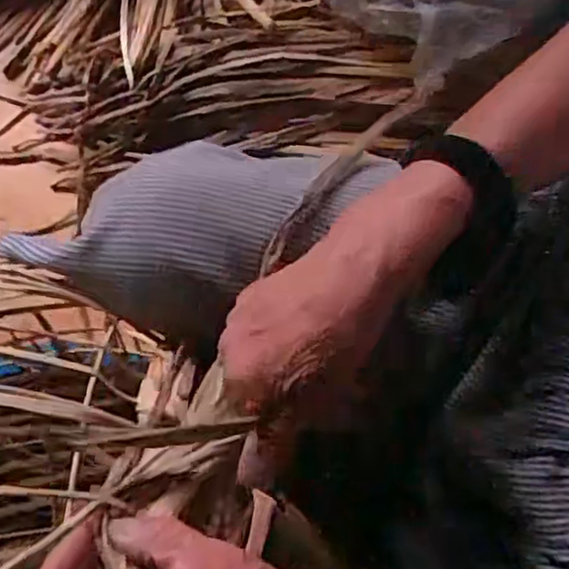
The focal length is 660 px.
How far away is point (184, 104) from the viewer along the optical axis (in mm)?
893

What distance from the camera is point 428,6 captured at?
824mm

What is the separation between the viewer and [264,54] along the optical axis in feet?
2.974

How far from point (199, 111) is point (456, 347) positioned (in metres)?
0.585

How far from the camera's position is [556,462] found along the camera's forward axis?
1.335 ft

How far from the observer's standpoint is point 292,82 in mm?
901

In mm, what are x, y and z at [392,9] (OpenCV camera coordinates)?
(141, -361, 829)

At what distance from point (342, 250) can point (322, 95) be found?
59.1 cm

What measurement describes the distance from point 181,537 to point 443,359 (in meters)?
0.198

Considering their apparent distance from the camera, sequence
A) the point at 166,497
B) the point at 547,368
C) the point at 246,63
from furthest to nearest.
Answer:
the point at 246,63 > the point at 547,368 > the point at 166,497

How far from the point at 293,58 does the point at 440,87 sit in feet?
0.686

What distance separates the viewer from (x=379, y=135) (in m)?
0.910

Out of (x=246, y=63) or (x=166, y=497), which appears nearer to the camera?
(x=166, y=497)

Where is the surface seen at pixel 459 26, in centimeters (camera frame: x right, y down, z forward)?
(22.9, -33.8, 83.2)

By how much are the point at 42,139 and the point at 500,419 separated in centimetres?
77.7

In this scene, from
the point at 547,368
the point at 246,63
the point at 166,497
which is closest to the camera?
the point at 166,497

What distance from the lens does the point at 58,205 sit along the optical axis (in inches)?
37.23

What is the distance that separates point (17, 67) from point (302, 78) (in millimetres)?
449

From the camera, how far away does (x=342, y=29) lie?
0.924m

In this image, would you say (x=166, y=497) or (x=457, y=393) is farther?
(x=457, y=393)

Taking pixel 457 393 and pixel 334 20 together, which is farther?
pixel 334 20

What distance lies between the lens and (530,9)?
81.1 centimetres

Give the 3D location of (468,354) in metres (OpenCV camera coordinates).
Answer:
(0.118, 0.043, 0.437)
